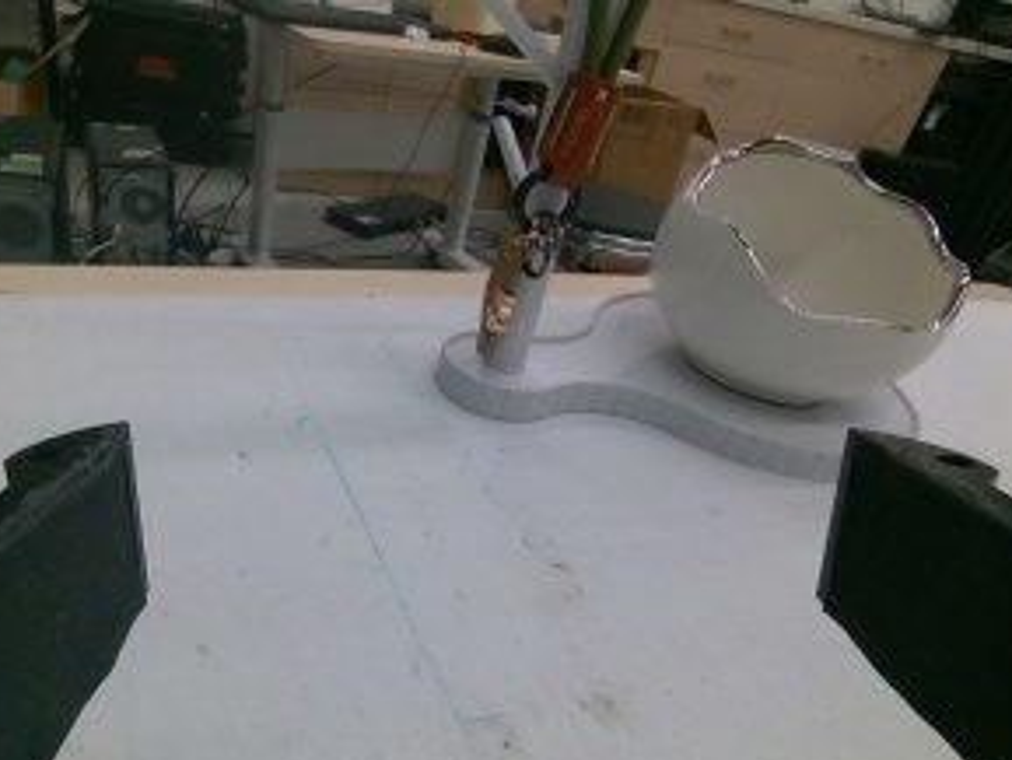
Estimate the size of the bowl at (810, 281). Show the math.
Real span ≈ 12.3 cm
Opposite edges: (684, 194), (914, 366)
Span in the image = √((914 − 684)² + (366 − 194)²) = 287 px
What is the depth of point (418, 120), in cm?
196.1
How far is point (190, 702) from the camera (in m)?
0.19
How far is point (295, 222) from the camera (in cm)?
232.2
